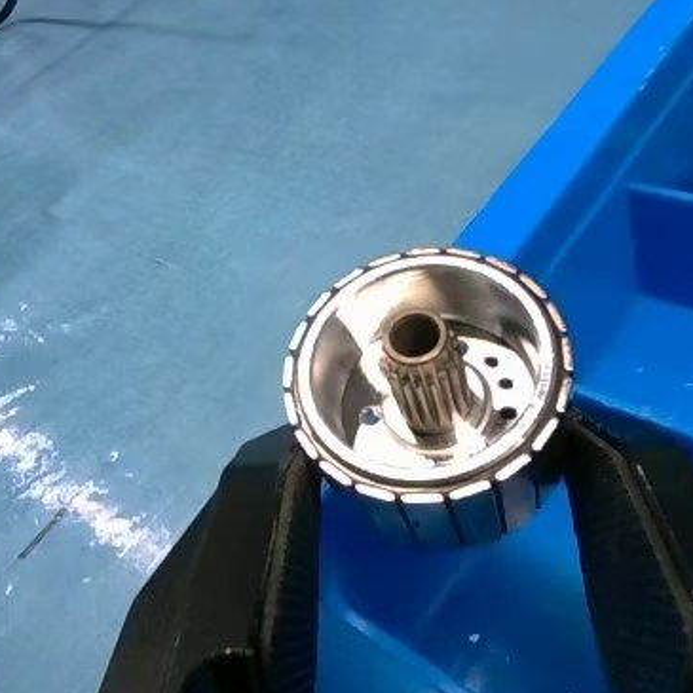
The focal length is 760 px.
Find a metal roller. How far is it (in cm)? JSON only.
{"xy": [430, 367], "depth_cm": 9.2}
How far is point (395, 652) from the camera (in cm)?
10.5
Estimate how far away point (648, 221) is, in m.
0.174
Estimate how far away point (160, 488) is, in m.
0.216
